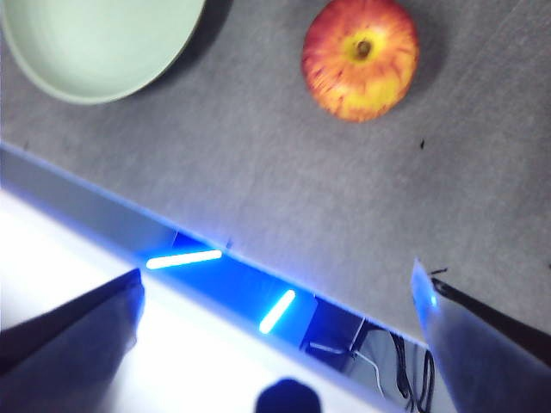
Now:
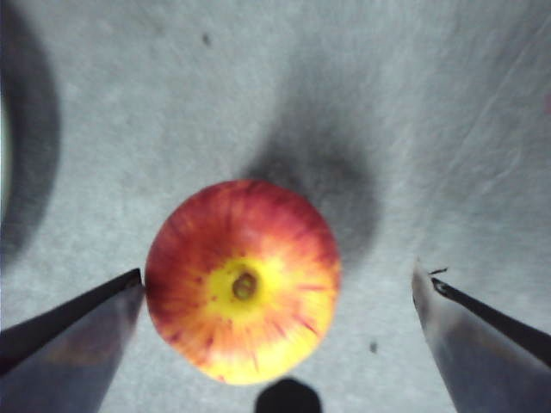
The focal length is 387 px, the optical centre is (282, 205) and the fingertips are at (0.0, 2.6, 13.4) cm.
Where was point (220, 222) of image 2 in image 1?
[359, 4]
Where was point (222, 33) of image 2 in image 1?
out of view
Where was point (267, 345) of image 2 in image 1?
[372, 79]
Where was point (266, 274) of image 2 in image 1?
[378, 41]
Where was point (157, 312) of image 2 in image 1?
[311, 56]
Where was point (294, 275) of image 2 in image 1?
[395, 41]
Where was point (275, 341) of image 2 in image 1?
[378, 76]
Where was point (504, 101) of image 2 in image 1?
out of view
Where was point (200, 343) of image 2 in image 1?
[334, 74]
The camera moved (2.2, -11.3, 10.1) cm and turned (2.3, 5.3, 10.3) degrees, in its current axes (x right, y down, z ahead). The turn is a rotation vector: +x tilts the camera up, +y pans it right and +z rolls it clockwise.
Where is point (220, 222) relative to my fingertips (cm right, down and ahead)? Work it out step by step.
Match in image 1: (359, 4)
Lens distortion: small
With the camera's turn undone = (359, 4) rotated by (-2.3, -5.3, -10.3) degrees = (287, 18)
Parallax in y = 18 − 222 = -204 px
Pixels from centre = 18 − 205 = -187 px
Depth = (focal length × move down − pixels from centre × move ahead) / parallax = (387 × (-11.3) − (-187) × 10.1) / (-204) = (-4373.1 − (-1888.7)) / (-204) = -2484.4 / (-204) = 12.2 cm
Right of the camera = (x − centre x) × depth / focal length = (220 − 282) × 12.2 / 387 = -2.0 cm
Down from the camera = (y − centre y) × depth / focal length = (222 − 205) × 12.2 / 387 = 0.5 cm
Offset = (right, down, depth) − fingertips = (-2.0, 0.5, 12.2) − (0.0, 2.6, 13.4) = (-2.0, -2.1, -1.2) cm
Between the fingers? no
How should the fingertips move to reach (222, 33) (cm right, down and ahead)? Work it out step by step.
Match in image 1: out of view, so can't triangulate
Depth by eye ≈ 18.8 cm
Right of the camera = (x − centre x) × depth / focal length = (222 − 282) × 18.8 / 387 = -2.9 cm
Down from the camera = (y − centre y) × depth / focal length = (33 − 205) × 18.8 / 387 = -8.4 cm
Offset = (right, down, depth) − fingertips = (-2.9, -8.4, 18.8) − (0.0, 2.6, 13.4) = (-2.9, -11.0, 5.4) cm
Between the fingers? no
